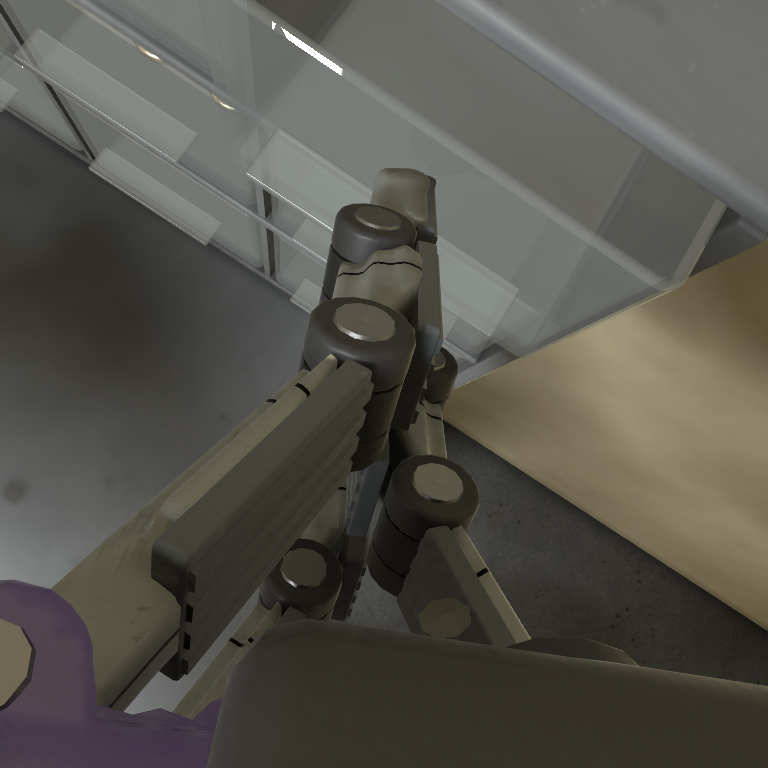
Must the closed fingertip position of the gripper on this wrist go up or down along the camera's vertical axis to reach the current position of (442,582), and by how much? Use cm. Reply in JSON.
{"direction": "down", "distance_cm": 3.8}

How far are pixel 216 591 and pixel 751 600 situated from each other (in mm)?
1412

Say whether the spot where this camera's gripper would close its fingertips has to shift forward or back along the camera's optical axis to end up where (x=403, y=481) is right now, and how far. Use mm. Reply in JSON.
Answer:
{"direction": "back", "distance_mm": 50}

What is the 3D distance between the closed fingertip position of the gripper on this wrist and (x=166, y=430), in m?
0.278

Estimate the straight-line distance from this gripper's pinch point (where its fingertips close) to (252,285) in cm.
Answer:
27.9

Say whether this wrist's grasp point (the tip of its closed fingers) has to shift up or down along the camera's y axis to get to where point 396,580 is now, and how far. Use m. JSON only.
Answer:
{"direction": "down", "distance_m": 0.043}

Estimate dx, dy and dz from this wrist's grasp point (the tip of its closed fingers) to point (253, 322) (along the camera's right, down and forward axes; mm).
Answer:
(-82, -30, 258)

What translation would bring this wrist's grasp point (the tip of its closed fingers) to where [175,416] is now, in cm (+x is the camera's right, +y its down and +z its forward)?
(-12.7, 2.9, 24.4)

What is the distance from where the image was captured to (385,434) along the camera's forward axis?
9.5 centimetres

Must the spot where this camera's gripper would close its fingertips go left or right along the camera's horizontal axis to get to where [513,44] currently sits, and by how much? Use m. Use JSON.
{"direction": "right", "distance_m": 0.027}

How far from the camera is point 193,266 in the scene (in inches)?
16.18

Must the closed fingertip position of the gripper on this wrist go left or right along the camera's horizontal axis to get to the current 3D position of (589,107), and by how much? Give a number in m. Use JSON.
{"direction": "right", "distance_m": 0.043}

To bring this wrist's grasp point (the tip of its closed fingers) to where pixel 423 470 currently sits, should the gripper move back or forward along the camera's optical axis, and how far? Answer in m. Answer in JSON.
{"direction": "back", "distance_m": 0.048}

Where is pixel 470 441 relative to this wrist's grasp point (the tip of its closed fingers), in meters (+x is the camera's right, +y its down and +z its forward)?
(0.182, 0.129, 1.194)

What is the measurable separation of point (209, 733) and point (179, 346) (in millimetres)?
380

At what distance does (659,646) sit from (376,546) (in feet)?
4.806

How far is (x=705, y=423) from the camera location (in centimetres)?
64.1

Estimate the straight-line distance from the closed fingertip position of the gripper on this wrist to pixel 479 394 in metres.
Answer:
0.876

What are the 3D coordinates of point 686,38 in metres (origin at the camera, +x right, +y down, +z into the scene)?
(0.061, -0.069, 0.130)

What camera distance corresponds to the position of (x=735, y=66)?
13.1 cm
